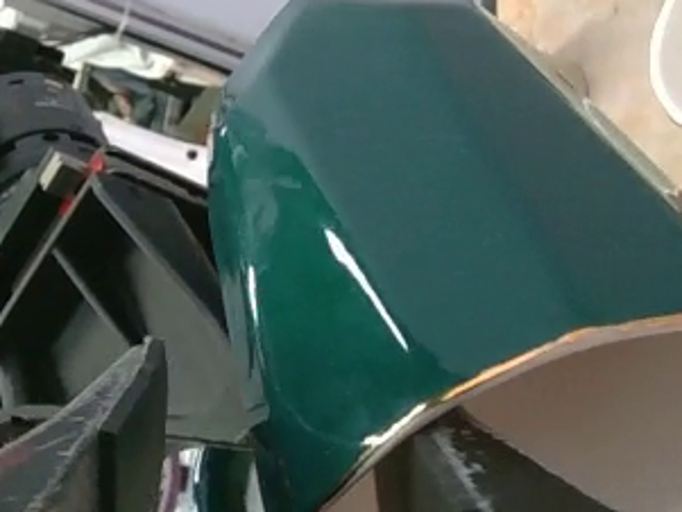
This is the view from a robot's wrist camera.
Tell me by how much pixel 581,472 is farther from the camera than pixel 481,286. Answer in millimetres. Roughly is fine.
Answer: 39
Determine whether pixel 413,107 is located at a distance greater than 300 millimetres from the camera. (Y/N)
Answer: N.
which of pixel 73,338 and pixel 665,327 does the camera see from farther away
Answer: pixel 73,338
camera to pixel 329,318 distance pls
Answer in millimetres. Roughly is fine.
Answer: 128
